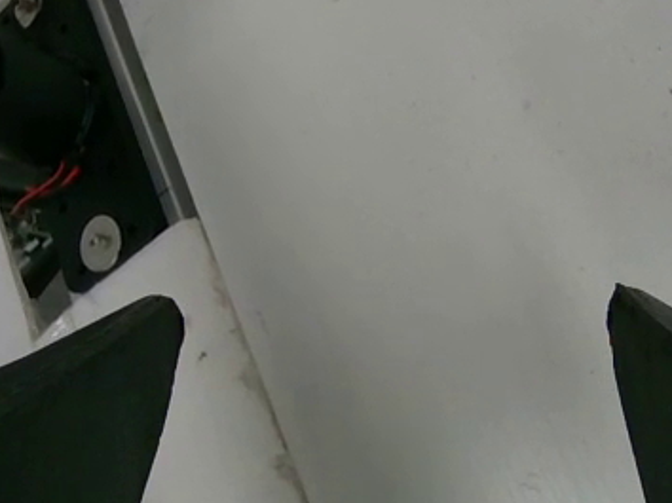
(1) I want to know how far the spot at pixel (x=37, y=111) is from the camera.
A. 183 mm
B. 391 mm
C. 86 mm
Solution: B
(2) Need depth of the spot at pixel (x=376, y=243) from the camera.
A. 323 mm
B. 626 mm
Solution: A
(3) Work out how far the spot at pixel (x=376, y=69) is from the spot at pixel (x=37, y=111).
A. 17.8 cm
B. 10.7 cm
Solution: A
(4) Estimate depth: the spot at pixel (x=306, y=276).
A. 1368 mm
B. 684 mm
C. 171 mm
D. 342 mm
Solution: D
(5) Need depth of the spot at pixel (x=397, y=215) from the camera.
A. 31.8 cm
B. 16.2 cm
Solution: A
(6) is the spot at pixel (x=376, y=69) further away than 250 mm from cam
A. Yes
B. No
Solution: A
